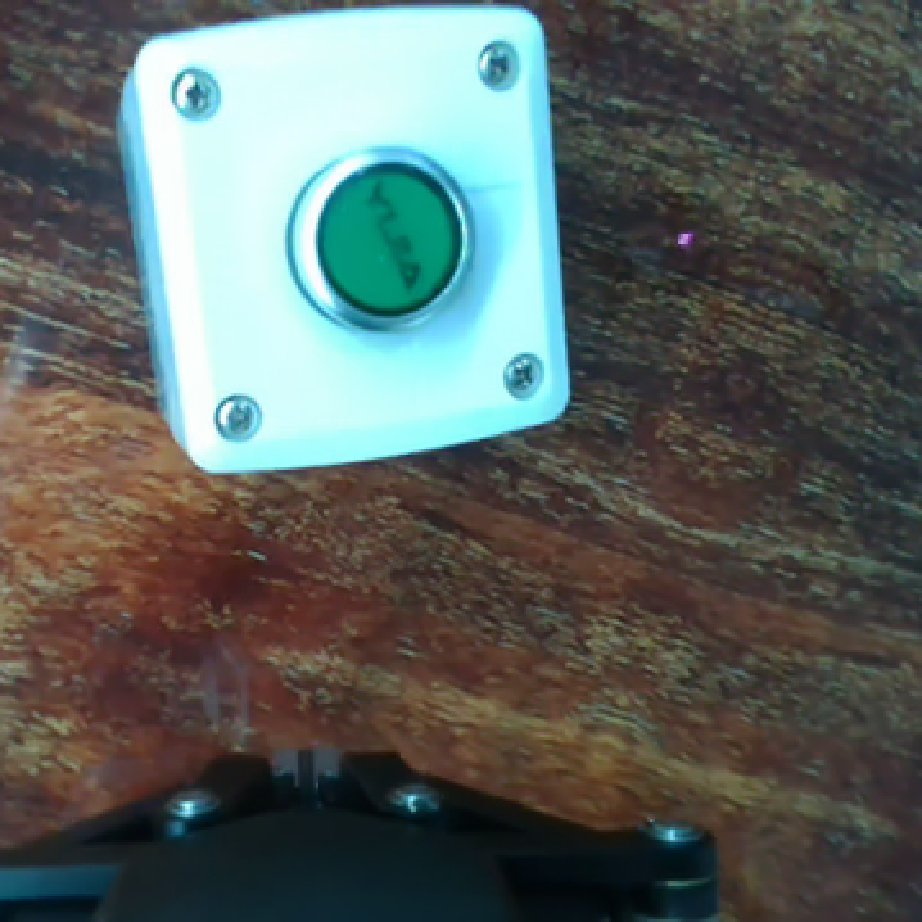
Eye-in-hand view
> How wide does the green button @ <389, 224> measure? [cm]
2.3
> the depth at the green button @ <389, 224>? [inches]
7.2
